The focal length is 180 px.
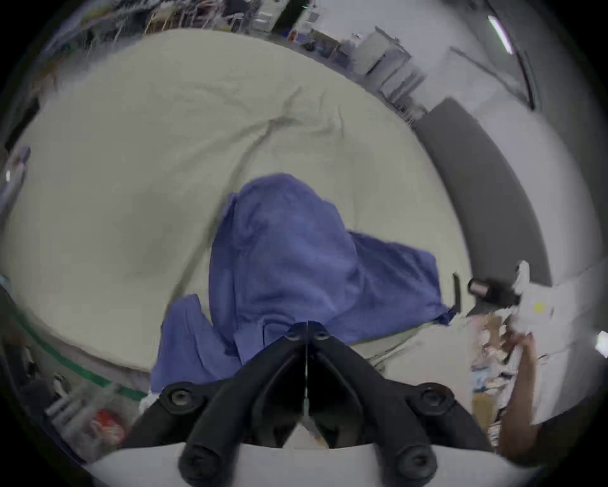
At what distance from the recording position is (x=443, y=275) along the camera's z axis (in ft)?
1.557

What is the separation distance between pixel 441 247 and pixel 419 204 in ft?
0.605

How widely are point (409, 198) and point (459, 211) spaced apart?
0.677m

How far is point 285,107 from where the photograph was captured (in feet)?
1.089

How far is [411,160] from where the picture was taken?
2.321 feet

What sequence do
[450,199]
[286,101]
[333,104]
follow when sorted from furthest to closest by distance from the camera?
[450,199] > [333,104] > [286,101]

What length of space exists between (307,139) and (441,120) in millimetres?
1371

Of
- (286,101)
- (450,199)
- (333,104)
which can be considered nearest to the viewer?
(286,101)

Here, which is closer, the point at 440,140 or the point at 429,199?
the point at 429,199

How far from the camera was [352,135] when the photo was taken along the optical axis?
0.434m

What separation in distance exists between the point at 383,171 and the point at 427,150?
3.335 ft

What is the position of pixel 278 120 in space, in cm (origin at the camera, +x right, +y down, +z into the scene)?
(-5.1, -24.9, 30.5)

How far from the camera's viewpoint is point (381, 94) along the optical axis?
445.0cm

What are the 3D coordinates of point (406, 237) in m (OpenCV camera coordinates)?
(0.250, -0.015, 0.396)

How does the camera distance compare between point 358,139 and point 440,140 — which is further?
point 440,140

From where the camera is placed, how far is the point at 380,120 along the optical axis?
71.7cm

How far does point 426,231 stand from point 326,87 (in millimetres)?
651

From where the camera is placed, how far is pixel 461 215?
2.618 ft

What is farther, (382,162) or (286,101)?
(382,162)

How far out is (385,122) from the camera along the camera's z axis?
77.2 cm

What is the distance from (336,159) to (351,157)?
0.196ft

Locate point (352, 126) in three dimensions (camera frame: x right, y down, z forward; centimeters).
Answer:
(14.8, -36.2, 46.7)

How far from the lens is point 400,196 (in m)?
0.459
